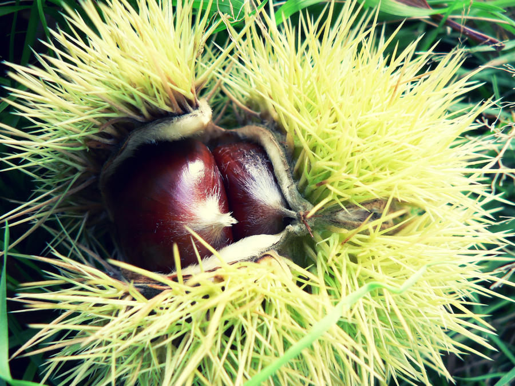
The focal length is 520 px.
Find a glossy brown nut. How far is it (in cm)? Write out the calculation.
Position in the image: (169, 205)
Edges: (154, 270), (184, 140)
Size in pixels = √((184 − 154)² + (270 − 140)²) = 133 px
True size ≈ 2.5 cm
Distance from the camera = focal length × true size / size in pixels = 520 × 2.5 / 133 = 9.8 cm
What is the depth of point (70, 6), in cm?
11.5
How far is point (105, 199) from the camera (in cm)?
10.7
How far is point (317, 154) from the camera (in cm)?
9.5
